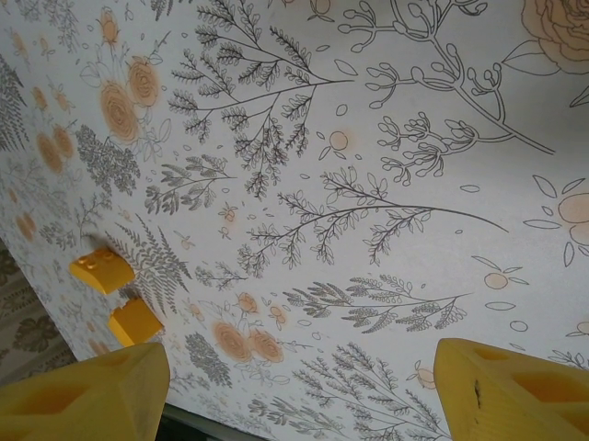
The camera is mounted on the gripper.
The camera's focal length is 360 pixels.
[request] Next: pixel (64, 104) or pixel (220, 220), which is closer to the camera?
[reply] pixel (220, 220)
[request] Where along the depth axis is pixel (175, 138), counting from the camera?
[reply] 22.7 cm
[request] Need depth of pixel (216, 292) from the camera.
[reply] 27.6 cm
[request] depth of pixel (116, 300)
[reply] 40.5 cm
